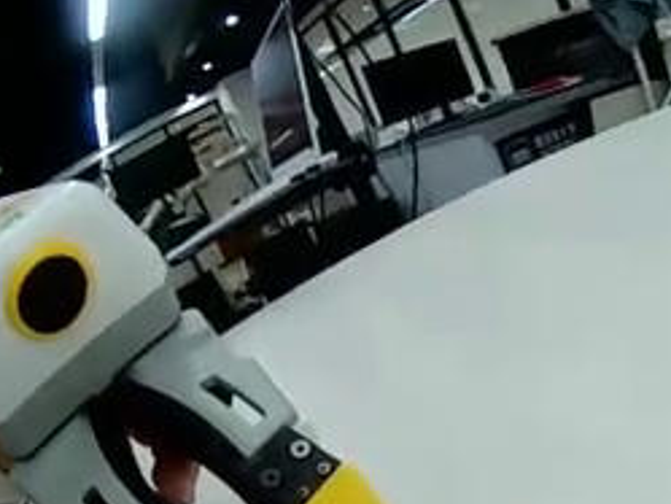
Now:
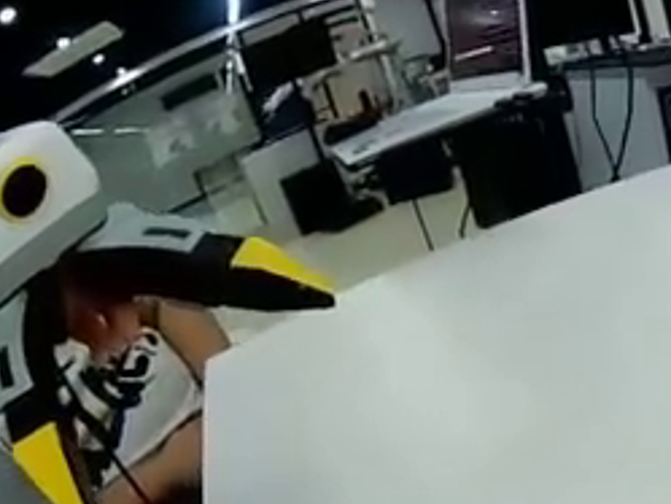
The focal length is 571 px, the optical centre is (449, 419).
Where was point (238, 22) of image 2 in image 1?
[109, 145]
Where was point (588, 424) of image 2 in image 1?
[317, 413]
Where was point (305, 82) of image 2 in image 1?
[175, 197]
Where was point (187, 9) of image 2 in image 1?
[58, 137]
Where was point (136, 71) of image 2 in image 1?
hidden
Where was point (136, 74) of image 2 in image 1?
hidden
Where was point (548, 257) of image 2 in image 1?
[329, 300]
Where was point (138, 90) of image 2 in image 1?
hidden
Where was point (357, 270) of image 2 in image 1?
hidden
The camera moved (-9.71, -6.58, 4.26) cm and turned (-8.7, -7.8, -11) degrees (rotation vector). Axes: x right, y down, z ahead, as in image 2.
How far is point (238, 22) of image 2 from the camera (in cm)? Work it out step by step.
In image 1: (109, 145)
Lens distortion: too large to triangulate
Depth ≈ 426.8 cm
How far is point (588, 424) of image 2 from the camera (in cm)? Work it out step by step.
In image 1: (317, 413)
Lens distortion: small
With the camera's turn undone = (317, 413) rotated by (8.7, 7.8, 11) degrees = (407, 309)
Shift in x = 407 - 588 = -181 px
Pixels from centre = 407 - 449 = -42 px
Depth = (focal length * move right - pixels from centre * move ahead) / shift = (571 * (-9.71) - (-42) * 4.26) / (-181) = (-5544.41 - (-178.92)) / (-181) = -5365.49 / (-181) = 29.6 cm
